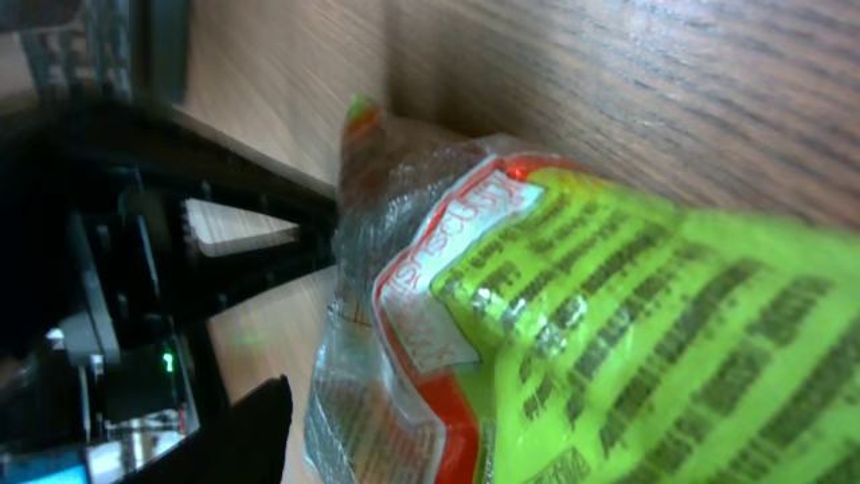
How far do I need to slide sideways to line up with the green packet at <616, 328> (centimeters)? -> Right: 2.9 cm.
